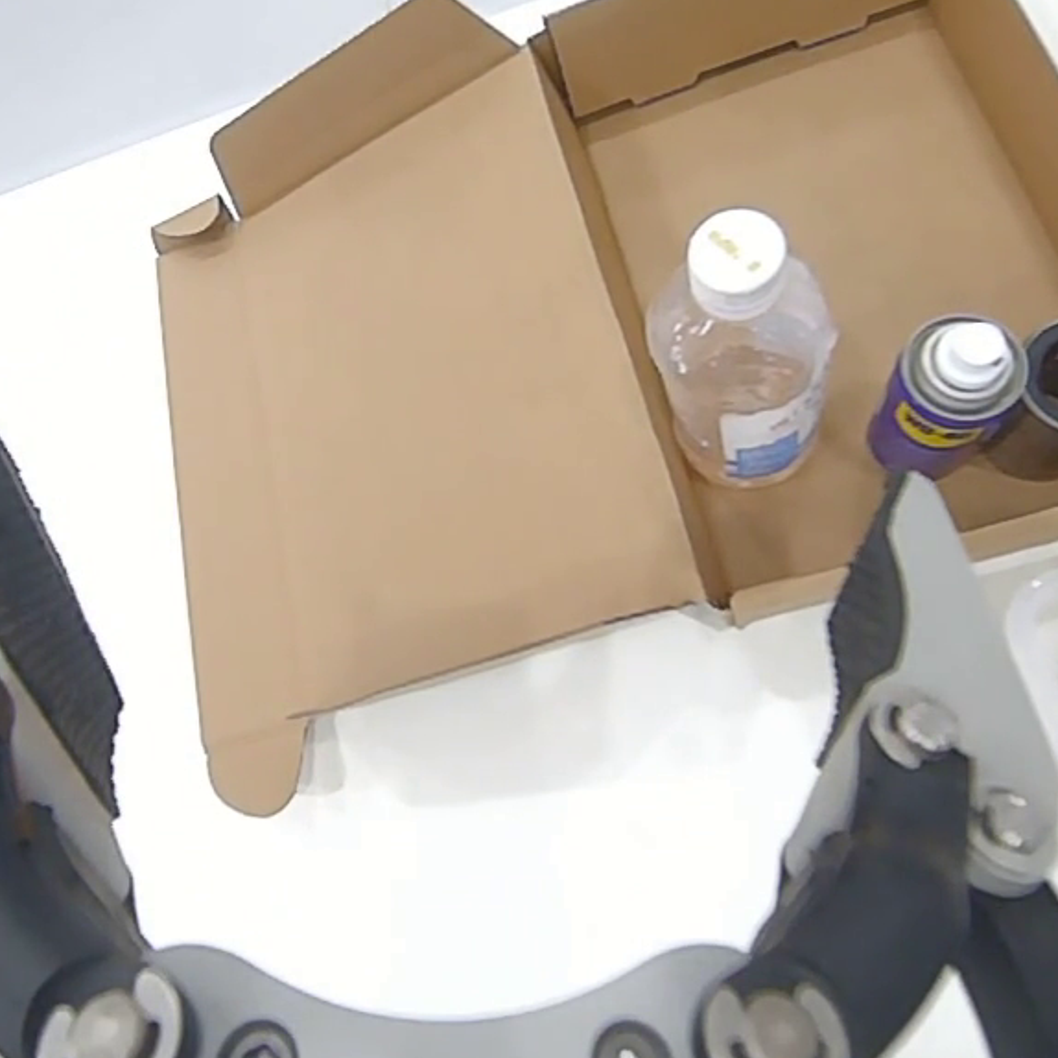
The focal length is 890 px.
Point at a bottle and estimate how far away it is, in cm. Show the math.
Position in the image: (738, 332)
Edges: (663, 373), (830, 320)
Span in the image = √((830 - 663)² + (373 - 320)²) = 175 px
Physical span ≈ 6.1 cm
Distance from the camera = focal length · physical span / span in the image = 890 · 6.1 / 175 = 31.0 cm
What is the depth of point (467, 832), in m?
0.426
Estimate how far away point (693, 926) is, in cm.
38.8
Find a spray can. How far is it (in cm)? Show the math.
Position in the image: (959, 373)
Edges: (893, 374), (1005, 423)
Span in the image = √((1005 - 893)² + (423 - 374)²) = 122 px
Physical span ≈ 4.3 cm
Distance from the camera = focal length · physical span / span in the image = 890 · 4.3 / 122 = 31.4 cm
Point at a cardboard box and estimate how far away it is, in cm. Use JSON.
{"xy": [419, 419], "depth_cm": 44.8}
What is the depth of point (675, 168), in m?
0.493
